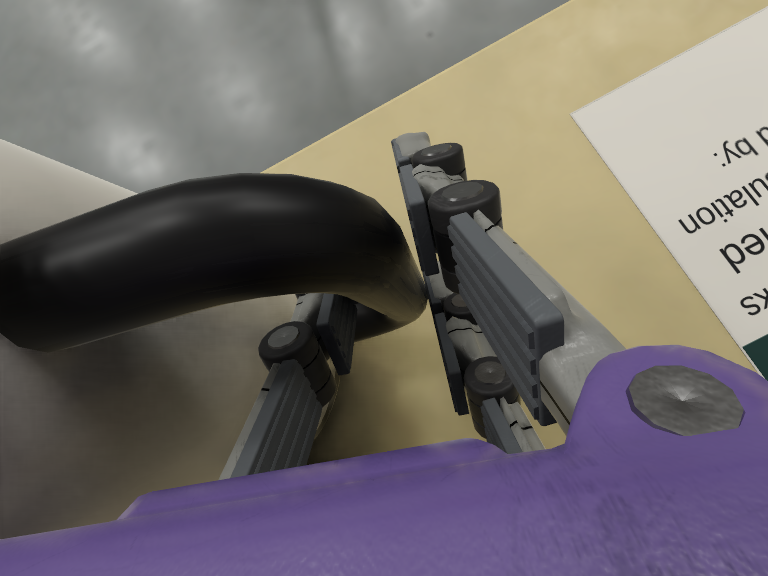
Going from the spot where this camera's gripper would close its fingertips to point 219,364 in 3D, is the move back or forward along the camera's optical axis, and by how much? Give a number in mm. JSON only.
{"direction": "back", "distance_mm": 19}

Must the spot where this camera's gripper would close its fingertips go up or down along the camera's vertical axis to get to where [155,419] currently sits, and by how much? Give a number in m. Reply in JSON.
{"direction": "down", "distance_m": 0.045}

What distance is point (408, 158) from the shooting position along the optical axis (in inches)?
4.62

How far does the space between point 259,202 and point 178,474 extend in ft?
0.327

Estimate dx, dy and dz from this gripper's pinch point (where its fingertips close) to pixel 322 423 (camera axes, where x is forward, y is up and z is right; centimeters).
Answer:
(8.4, -9.0, -3.7)

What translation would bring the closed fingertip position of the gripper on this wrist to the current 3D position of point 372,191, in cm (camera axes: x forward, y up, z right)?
(11.9, 5.5, -0.9)

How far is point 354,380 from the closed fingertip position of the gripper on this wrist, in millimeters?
121

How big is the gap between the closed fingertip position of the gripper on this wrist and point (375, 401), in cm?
12.3

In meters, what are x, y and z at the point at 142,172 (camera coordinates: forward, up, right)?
(1.202, 0.353, -0.738)

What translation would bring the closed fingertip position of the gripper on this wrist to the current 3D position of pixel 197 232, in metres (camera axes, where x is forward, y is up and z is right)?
(-0.084, -0.002, -0.031)

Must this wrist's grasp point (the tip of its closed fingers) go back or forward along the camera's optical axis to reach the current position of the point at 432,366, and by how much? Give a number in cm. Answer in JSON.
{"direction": "forward", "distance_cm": 9.3}

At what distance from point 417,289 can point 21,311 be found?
0.324 ft

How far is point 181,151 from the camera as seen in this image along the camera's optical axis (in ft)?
3.925

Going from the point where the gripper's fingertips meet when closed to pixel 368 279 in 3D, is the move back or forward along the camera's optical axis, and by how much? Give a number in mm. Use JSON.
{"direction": "back", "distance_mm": 62}

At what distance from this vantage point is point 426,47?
1.142 meters

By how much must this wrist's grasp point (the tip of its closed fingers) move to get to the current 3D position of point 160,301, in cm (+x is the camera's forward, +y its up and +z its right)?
(-8.0, -1.3, -3.9)

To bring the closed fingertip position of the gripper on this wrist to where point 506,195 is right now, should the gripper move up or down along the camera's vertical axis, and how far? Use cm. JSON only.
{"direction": "up", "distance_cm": 4.9}

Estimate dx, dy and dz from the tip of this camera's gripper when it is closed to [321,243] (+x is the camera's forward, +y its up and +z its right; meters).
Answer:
(-0.076, -0.002, -0.012)

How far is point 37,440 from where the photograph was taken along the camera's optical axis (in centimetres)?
7.7
